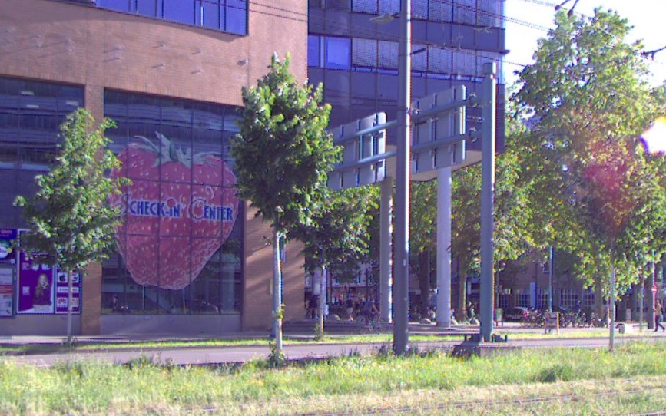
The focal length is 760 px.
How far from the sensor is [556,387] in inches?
532

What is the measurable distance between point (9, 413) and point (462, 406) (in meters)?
6.37

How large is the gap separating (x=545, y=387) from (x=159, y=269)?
23.7m

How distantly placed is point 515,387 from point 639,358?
6.10 meters

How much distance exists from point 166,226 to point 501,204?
15563 mm

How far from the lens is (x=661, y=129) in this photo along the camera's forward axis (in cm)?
4565

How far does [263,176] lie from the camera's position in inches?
653

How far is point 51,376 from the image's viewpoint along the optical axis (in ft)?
39.7

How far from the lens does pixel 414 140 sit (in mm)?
22810

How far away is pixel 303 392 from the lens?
484 inches

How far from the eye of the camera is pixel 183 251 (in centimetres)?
3485

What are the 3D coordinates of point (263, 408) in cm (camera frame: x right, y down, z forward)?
(-99, 272, 1044)

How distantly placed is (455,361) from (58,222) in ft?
47.9

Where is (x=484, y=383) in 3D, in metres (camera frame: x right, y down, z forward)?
(2.76, 3.09, 13.71)

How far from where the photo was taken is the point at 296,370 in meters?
14.5

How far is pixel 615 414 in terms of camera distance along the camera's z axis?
10.6 meters

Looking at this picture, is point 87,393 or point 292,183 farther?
point 292,183

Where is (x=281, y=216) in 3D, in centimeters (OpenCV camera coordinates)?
(-114, 20, 1662)

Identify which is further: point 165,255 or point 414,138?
point 165,255

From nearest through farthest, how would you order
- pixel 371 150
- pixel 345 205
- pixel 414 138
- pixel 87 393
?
pixel 87 393 → pixel 414 138 → pixel 371 150 → pixel 345 205

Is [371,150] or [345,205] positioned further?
[345,205]

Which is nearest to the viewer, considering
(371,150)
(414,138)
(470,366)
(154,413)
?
(154,413)

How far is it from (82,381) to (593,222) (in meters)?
15.6
